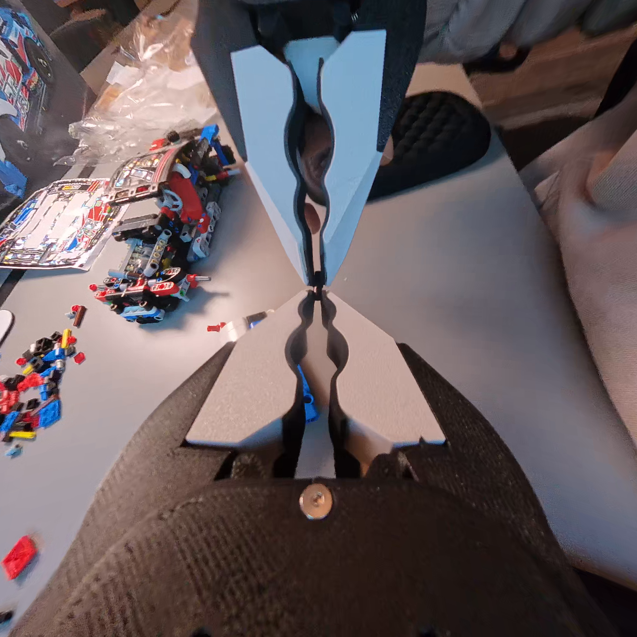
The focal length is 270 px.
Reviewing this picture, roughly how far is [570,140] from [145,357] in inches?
16.58

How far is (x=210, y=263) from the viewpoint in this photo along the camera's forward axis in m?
0.276

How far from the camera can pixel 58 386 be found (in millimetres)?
245

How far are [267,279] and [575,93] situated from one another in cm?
186.1

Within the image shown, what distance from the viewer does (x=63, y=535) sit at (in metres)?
0.180

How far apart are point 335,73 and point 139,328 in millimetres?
257

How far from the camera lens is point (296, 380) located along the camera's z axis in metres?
0.081

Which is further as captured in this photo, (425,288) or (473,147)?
(473,147)

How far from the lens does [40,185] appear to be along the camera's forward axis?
17.67 inches

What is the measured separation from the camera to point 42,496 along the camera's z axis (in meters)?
0.197

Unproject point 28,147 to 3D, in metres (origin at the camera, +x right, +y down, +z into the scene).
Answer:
(-0.467, -0.275, 0.431)

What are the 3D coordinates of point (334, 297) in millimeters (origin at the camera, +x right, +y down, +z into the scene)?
(7, -10, 123)

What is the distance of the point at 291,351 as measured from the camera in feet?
0.314

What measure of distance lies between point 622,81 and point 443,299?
62.6cm

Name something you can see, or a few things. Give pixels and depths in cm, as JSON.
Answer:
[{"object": "sticker sheet", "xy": [58, 224], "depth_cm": 36.0}, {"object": "small black pin", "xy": [317, 284], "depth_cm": 14.1}, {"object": "partly built car", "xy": [165, 234], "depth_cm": 25.4}]

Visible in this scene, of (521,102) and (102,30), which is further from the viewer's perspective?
(521,102)

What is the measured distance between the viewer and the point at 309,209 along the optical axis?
173 millimetres

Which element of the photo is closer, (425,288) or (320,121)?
(320,121)
